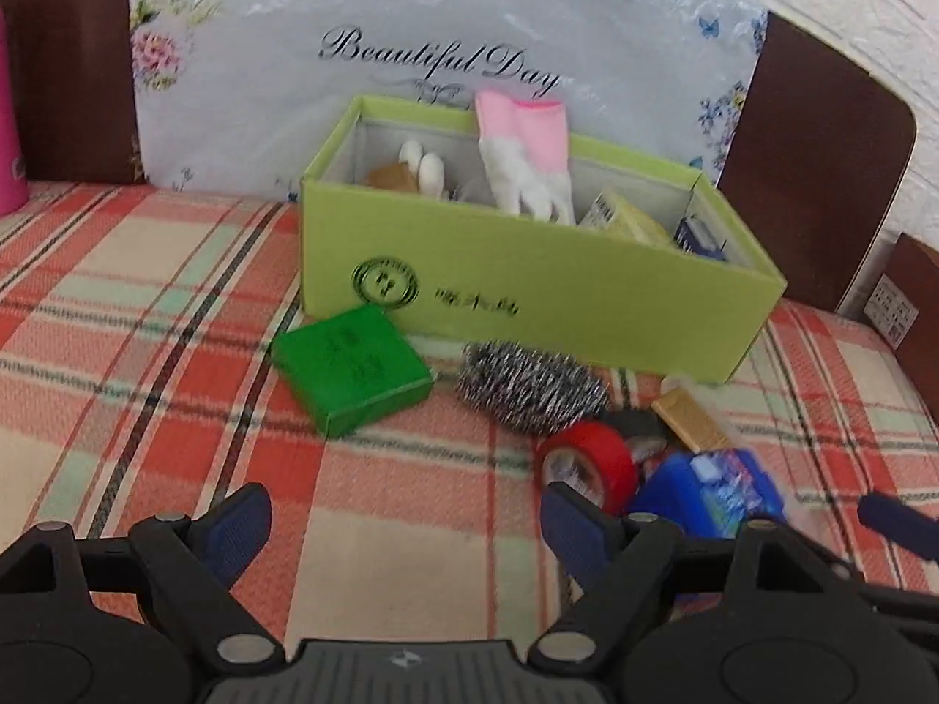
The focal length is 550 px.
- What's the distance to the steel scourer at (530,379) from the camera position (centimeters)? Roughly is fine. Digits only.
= 25
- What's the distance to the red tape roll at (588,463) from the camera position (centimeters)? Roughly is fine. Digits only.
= 22
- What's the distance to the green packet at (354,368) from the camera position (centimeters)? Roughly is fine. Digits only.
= 27
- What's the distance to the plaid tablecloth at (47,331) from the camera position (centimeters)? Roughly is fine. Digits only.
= 28
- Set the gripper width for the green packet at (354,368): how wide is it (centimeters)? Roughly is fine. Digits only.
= 6
